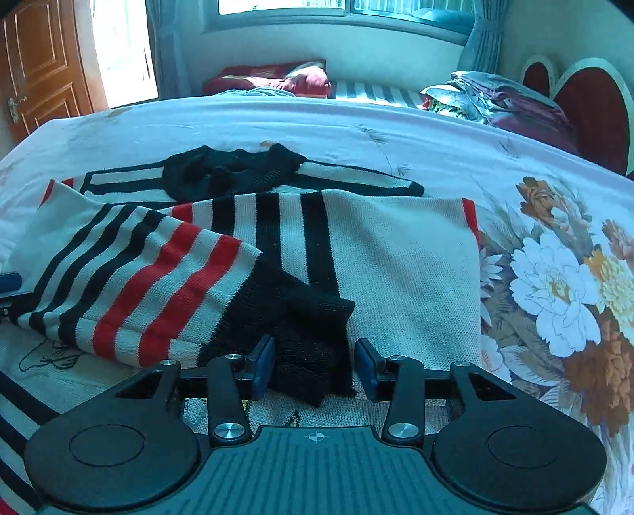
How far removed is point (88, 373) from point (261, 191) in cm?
21.8

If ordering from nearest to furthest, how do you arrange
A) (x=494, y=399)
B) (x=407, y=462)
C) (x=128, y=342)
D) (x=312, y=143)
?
(x=407, y=462), (x=494, y=399), (x=128, y=342), (x=312, y=143)

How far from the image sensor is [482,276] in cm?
21.9

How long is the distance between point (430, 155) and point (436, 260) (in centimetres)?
20.4

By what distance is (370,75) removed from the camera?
1.503 meters

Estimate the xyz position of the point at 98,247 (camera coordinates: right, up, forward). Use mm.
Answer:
(-193, 23, 208)

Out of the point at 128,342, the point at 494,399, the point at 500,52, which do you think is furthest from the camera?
the point at 500,52

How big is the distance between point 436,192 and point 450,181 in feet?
0.123

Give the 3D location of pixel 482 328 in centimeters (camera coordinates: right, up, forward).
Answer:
(12.0, -4.0, 18.8)

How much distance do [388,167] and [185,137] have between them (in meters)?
0.281

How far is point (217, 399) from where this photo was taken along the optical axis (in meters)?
0.068

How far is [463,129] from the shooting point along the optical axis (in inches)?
15.75

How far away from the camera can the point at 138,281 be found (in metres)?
0.183

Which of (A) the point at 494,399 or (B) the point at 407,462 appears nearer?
(B) the point at 407,462

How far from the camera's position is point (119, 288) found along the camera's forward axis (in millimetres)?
180

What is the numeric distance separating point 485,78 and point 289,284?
1.241 m

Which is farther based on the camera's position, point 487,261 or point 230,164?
point 230,164

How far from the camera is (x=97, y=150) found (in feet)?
1.167

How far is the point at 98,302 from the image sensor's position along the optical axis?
17.3cm

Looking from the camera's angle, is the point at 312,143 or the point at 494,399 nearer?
the point at 494,399

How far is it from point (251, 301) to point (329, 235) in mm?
84

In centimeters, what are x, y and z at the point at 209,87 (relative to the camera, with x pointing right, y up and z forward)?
(-53.6, 92.6, 119.1)

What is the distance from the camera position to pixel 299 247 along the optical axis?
0.721 feet
